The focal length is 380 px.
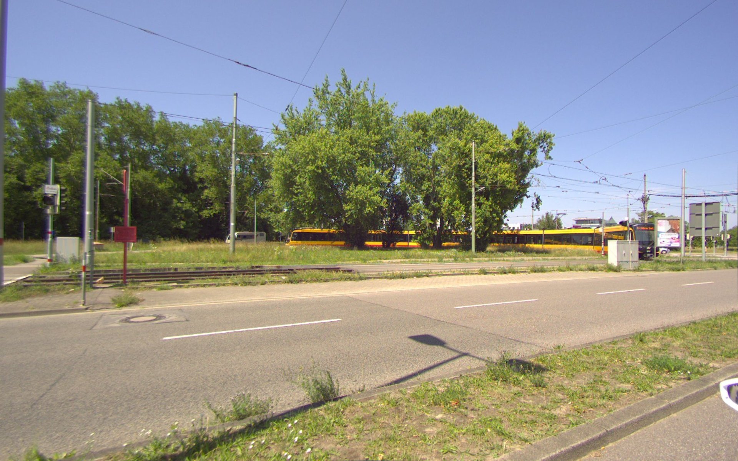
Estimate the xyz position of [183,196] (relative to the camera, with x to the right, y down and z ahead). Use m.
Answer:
(-33.09, -6.18, 66.57)

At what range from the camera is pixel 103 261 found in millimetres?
17176

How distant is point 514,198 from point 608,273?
2404 centimetres

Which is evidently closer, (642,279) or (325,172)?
(642,279)

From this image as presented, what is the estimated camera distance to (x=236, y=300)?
954 cm

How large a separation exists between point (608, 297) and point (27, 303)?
13837 mm

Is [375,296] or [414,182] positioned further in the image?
[414,182]

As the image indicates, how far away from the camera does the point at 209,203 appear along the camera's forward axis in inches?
2801

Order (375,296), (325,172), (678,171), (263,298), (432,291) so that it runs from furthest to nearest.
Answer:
(678,171)
(325,172)
(432,291)
(375,296)
(263,298)

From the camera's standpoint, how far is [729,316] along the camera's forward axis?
7051 millimetres

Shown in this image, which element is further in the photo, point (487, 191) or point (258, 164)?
point (258, 164)

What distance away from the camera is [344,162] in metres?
40.0

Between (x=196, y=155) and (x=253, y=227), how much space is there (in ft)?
54.8

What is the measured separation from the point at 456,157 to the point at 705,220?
19.9 metres

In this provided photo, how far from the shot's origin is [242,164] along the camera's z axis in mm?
70247

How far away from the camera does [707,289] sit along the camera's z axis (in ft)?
39.3

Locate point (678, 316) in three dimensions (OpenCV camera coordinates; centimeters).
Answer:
(607, 159, 749)

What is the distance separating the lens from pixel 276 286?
37.8 feet

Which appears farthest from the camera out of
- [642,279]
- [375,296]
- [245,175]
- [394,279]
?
[245,175]

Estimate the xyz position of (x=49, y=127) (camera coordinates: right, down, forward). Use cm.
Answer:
(-4975, -1567, 5843)

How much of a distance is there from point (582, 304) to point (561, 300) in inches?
28.6

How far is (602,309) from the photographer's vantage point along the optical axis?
27.6ft

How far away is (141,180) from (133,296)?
6161 cm
